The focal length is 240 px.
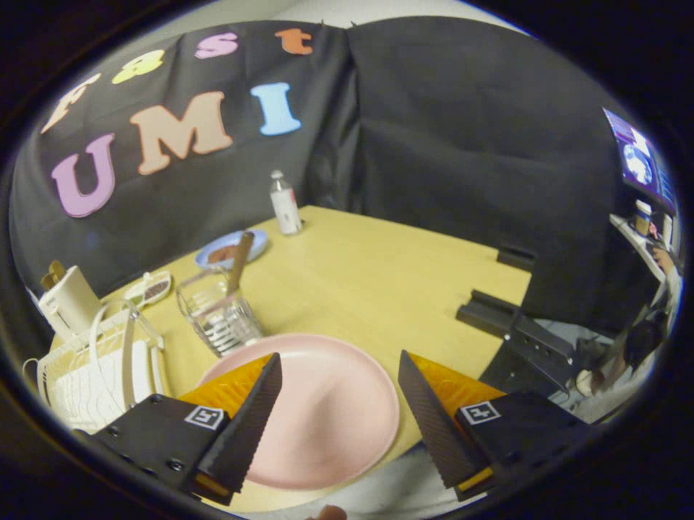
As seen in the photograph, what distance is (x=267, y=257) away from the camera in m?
0.540

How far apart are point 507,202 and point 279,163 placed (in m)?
0.910

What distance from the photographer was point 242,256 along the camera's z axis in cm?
21.1

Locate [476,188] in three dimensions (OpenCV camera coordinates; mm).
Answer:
(504, -326, 783)

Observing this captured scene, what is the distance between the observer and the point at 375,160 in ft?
3.389

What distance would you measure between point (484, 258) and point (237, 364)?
0.453 m

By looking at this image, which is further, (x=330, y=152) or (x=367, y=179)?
(x=367, y=179)

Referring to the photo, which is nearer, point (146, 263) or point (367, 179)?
point (146, 263)

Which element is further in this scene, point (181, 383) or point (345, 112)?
point (345, 112)

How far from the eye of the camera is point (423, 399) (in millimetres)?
89

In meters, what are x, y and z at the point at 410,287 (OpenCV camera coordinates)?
(0.101, 0.050, 0.361)

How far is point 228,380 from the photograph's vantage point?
96mm

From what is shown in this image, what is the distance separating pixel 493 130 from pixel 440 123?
0.221 m

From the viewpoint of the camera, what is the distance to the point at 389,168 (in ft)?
3.307

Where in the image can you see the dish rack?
[99,361]

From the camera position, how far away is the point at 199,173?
0.691 m

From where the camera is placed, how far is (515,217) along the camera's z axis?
28.21 inches

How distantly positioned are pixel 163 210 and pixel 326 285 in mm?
727
